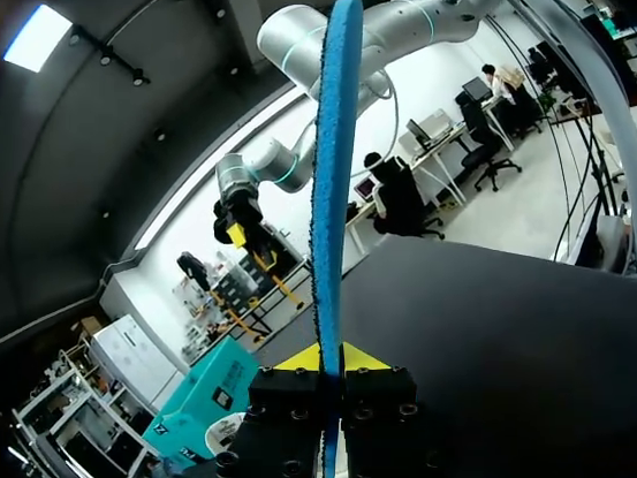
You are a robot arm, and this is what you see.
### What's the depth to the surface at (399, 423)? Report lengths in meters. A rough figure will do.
0.06 meters

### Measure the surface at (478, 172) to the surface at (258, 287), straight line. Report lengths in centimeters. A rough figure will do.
358 centimeters

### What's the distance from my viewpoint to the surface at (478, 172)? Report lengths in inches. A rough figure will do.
119 inches

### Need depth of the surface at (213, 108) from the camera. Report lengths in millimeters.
2811 millimeters

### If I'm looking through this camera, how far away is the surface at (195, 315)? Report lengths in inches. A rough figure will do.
130 inches

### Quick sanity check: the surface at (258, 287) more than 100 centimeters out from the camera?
Yes

